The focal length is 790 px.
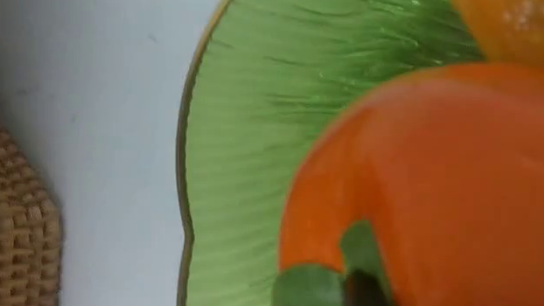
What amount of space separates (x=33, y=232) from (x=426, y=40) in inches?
6.76

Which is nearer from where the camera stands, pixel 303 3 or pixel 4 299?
pixel 303 3

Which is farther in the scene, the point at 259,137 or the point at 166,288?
the point at 166,288

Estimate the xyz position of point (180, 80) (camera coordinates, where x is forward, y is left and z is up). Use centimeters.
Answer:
(28.3, 3.3, 2.6)

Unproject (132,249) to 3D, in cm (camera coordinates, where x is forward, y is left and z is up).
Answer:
(29.3, 5.1, -3.6)

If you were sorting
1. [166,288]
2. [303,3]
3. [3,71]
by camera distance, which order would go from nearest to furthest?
[303,3], [166,288], [3,71]

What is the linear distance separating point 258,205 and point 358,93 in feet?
0.138

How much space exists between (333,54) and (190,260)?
70mm

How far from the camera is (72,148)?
313 millimetres

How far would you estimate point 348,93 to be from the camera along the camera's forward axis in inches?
8.64

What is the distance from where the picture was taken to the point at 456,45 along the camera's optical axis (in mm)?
211

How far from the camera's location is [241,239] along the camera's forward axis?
0.739 ft

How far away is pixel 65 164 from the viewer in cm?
31.5

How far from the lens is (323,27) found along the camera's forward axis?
214 mm

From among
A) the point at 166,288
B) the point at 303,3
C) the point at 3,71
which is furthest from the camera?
the point at 3,71

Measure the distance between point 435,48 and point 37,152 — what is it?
0.182m

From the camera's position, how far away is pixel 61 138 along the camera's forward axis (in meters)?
0.317

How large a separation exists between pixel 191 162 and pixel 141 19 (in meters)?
0.092

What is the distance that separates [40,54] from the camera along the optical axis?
326mm

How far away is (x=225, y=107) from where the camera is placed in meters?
0.219

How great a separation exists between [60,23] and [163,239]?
0.334 feet

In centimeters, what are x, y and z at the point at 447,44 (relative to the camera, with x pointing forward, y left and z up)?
(21.1, -4.7, 2.9)

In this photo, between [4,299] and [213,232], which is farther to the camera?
[4,299]
